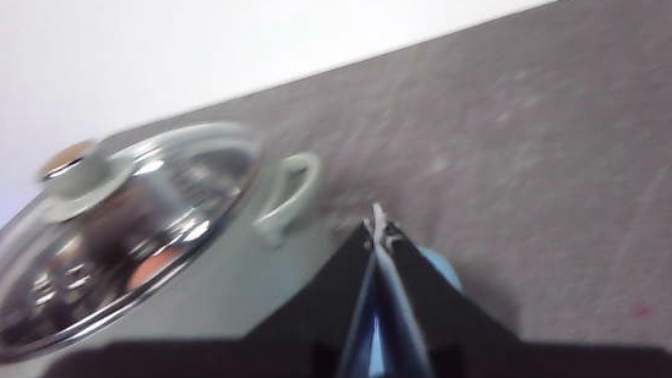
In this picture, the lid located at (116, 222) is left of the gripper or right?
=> left
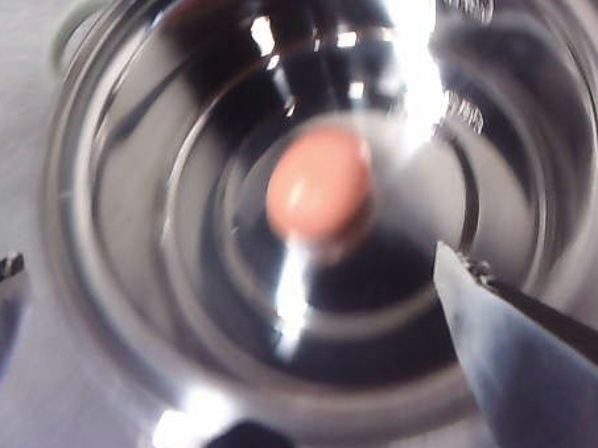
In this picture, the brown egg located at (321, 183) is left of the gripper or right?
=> right
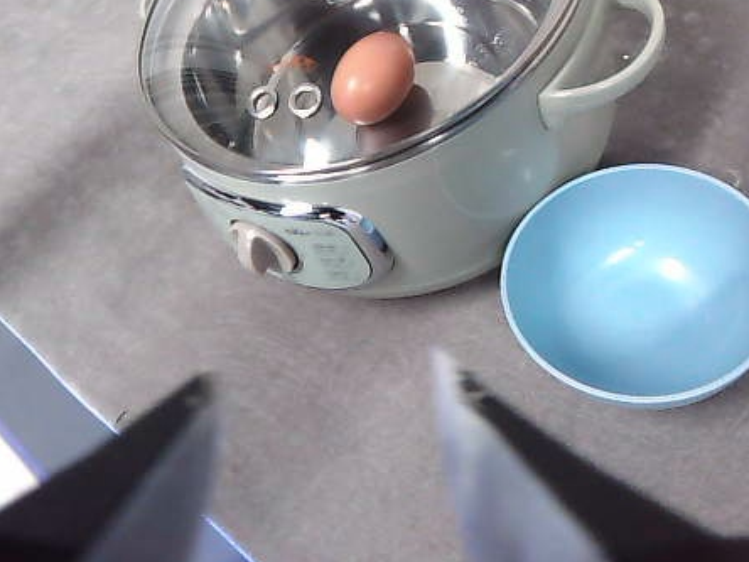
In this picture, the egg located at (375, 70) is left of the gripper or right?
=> right
